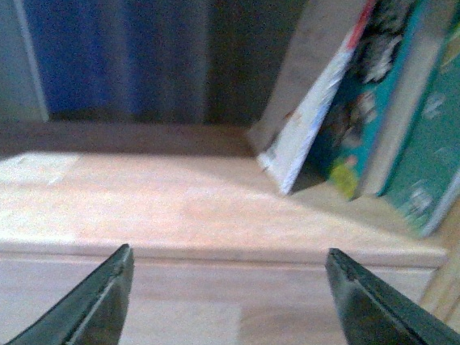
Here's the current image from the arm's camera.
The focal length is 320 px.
Euclidean distance to the teal cover at [428, 153] from fingertips = 26.4 cm
jaw tip to the paperback at [316, 98] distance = 24.9 cm
